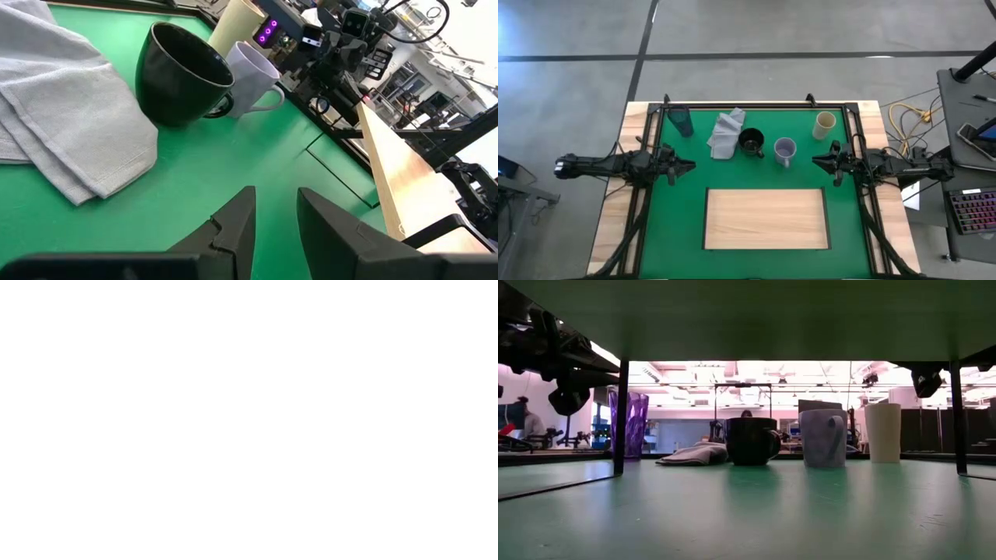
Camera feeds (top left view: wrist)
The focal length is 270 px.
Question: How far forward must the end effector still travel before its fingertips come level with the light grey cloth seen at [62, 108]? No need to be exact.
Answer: Approx. 14 centimeters.

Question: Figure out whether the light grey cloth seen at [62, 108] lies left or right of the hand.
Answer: Left.

